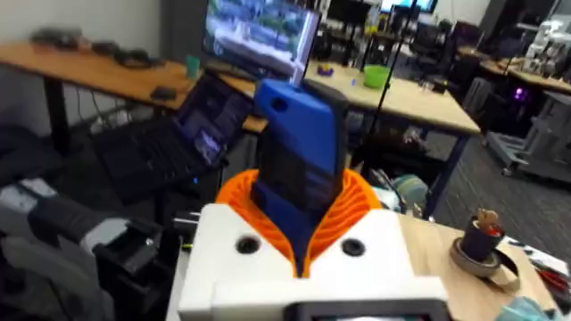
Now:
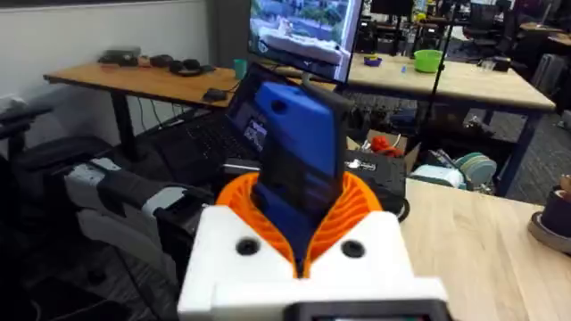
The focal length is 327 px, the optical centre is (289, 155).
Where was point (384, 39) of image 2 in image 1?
[337, 47]
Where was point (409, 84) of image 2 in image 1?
[357, 97]
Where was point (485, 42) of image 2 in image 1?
[427, 60]
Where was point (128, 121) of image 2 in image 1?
[63, 111]
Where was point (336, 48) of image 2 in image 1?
[291, 60]
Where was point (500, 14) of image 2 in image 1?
[442, 36]
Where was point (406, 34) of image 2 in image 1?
[358, 44]
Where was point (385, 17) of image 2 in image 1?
[340, 24]
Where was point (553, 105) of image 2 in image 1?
[479, 130]
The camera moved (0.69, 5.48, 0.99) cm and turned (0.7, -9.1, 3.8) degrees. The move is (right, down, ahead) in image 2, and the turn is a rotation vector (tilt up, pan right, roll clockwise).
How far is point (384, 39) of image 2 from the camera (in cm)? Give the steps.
In image 1: (337, 47)
Lens distortion: small
Without the rotation = (337, 47) rotated by (-0.7, 9.1, -3.8) degrees = (384, 43)
Shift in y = 43 − 39 = 4 px, too small to triangulate
Depth by eye ≈ 450.7 cm
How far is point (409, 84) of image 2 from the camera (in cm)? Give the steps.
In image 1: (357, 97)
Lens distortion: small
Without the rotation = (357, 97) rotated by (-0.7, 9.1, -3.8) degrees = (409, 92)
Shift in y = 92 − 84 = 8 px, too small to triangulate
Depth by eye ≈ 197.6 cm
